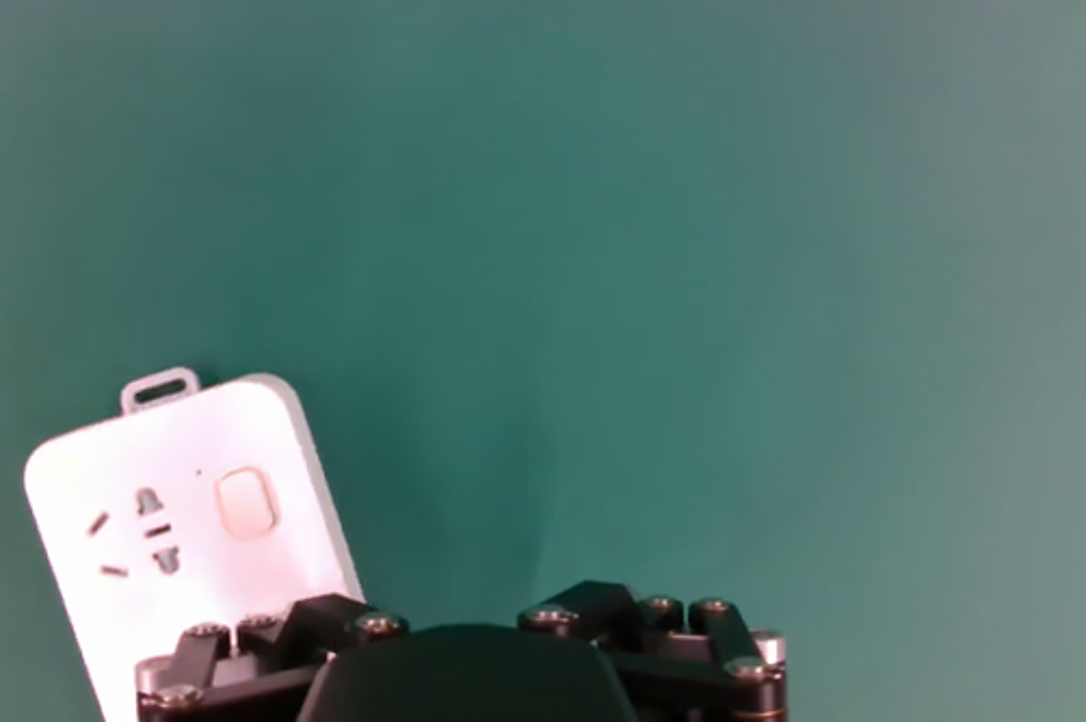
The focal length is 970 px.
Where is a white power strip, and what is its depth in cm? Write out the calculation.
Position in the image: (178, 493)
Edges: (57, 577), (325, 485)
Size in pixels = √((325 − 57)² + (577 − 485)²) = 283 px
Real size ≈ 7.6 cm
Distance = focal length × real size ÷ size in pixels = 970 × 7.6 ÷ 283 = 26.0 cm
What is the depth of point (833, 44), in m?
0.293
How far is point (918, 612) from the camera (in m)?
0.301
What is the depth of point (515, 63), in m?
0.289
